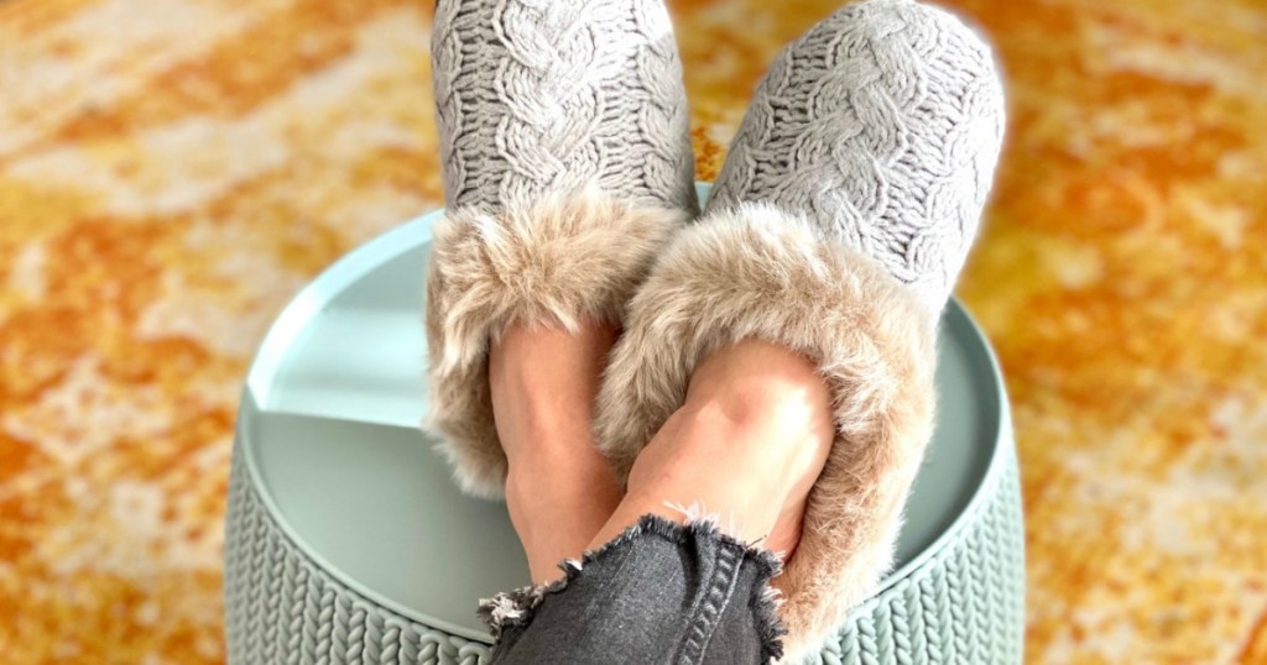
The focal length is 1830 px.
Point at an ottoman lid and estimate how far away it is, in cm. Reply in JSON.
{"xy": [408, 492], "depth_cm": 90.2}
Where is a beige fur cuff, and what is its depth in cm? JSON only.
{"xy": [846, 354], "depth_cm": 76.0}
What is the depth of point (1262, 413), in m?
1.251
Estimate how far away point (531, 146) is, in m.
0.889
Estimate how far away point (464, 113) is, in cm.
91.5
